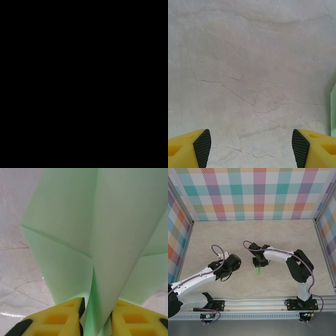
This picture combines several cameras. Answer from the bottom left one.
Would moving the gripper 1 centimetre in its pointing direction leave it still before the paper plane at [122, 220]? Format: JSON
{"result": true}
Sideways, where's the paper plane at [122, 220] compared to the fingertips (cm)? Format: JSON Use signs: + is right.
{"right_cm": 1.8}
